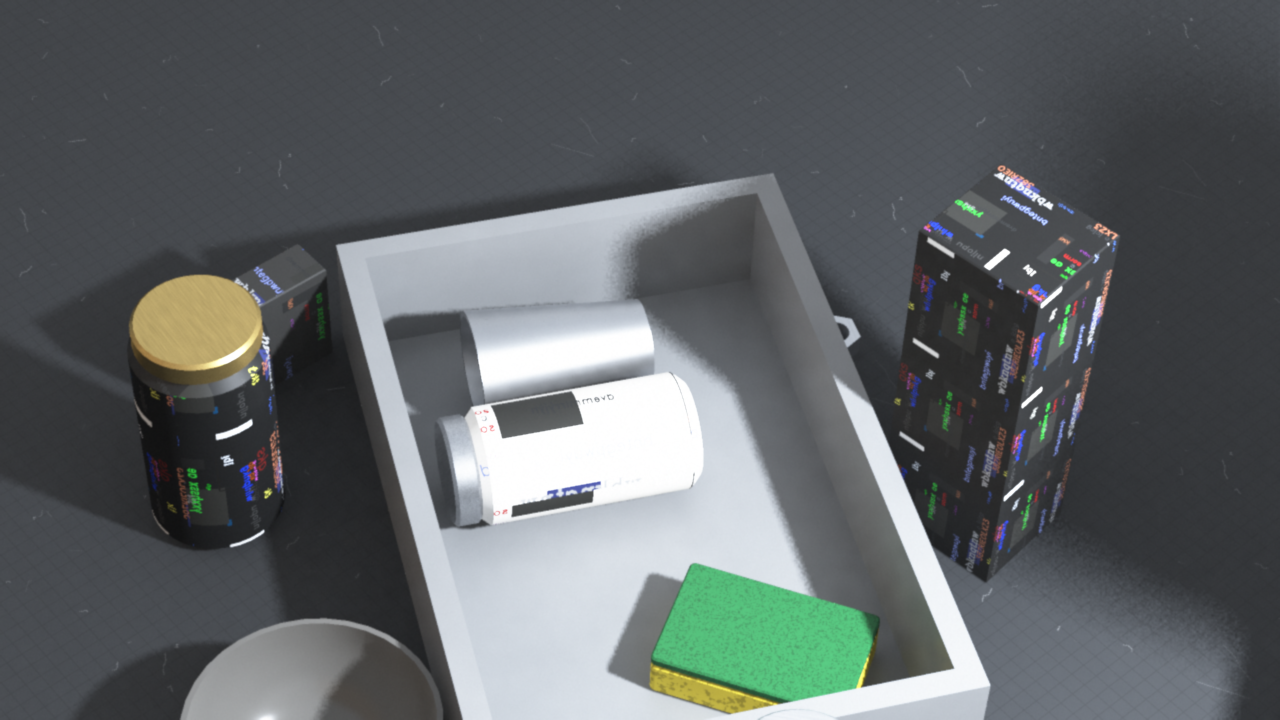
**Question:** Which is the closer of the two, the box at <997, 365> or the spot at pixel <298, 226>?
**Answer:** The box at <997, 365>.

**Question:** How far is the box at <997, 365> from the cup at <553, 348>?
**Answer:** 27cm.

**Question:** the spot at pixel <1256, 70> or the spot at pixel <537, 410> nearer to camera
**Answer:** The spot at pixel <537, 410>.

